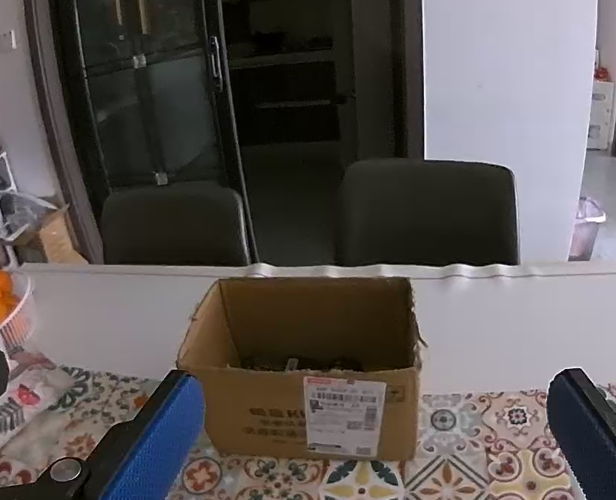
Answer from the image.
The scene depth at the cardboard box near x=306, y=396 is 41.5 centimetres.
The estimated depth of the spot at pixel x=36, y=358 from the camera is 60.2 centimetres.
The spot at pixel x=562, y=4 lies at roughly 116.1 centimetres from the camera.
Measured from the camera, the spot at pixel x=253, y=497 is 44.5 centimetres away.
From the camera's viewpoint, the closer of the spot at pixel x=187, y=104 and the spot at pixel x=494, y=320 is the spot at pixel x=494, y=320.
In this image, the depth of the spot at pixel x=317, y=210 is roughly 268.1 centimetres.
In camera coordinates, the spot at pixel x=228, y=131 has a depth of 172.5 centimetres.
